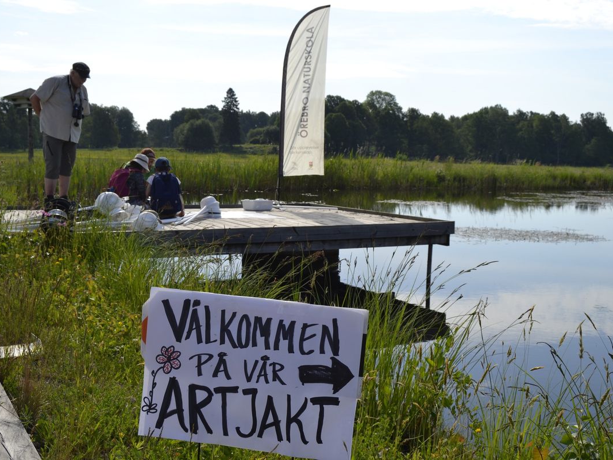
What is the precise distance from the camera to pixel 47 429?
2606 mm

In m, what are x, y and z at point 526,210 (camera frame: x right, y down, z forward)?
(6.30, -0.55, 18.41)

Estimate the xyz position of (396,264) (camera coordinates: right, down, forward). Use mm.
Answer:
(1294, 502, 9272)

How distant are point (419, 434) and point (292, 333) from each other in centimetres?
159

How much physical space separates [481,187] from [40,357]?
969 inches

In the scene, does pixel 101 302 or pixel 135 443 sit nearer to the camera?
pixel 135 443

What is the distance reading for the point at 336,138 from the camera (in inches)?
2649

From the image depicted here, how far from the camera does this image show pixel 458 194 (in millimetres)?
24342

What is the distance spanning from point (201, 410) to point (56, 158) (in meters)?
5.71

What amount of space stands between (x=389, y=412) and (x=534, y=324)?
15.3ft

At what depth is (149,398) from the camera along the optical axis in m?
2.18

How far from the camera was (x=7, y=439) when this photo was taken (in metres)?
2.35

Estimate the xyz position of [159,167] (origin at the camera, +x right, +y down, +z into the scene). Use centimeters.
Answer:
(-181, -78, 788)

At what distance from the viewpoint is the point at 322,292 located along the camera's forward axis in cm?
853

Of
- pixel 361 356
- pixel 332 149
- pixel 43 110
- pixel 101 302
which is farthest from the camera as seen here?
pixel 332 149

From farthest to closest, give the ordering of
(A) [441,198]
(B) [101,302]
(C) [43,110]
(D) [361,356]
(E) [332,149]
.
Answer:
1. (E) [332,149]
2. (A) [441,198]
3. (C) [43,110]
4. (B) [101,302]
5. (D) [361,356]

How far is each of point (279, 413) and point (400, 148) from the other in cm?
7838

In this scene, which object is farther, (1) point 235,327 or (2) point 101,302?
(2) point 101,302

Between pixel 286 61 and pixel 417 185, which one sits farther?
pixel 417 185

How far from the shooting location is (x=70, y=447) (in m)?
2.37

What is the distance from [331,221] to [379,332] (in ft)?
16.2

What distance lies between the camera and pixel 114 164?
17338mm

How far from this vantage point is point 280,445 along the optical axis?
6.98 feet
